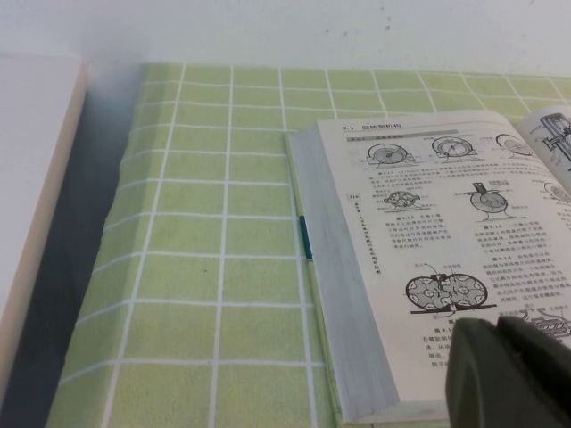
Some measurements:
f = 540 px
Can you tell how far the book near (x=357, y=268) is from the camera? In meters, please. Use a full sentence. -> The z-distance from the camera to the book near (x=357, y=268) is 0.322 meters.
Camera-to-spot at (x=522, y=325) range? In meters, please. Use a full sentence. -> Seen from the camera, the spot at (x=522, y=325) lies at a depth of 0.105 meters.
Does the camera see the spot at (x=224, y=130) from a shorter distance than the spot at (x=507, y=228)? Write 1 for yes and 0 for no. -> 0
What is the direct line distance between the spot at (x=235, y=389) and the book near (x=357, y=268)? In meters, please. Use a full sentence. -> Taking depth into account, the spot at (x=235, y=389) and the book near (x=357, y=268) are 0.101 meters apart.
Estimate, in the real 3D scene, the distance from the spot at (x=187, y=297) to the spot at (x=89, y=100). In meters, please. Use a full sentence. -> The straight-line distance between the spot at (x=187, y=297) and the spot at (x=89, y=100) is 0.371 meters.
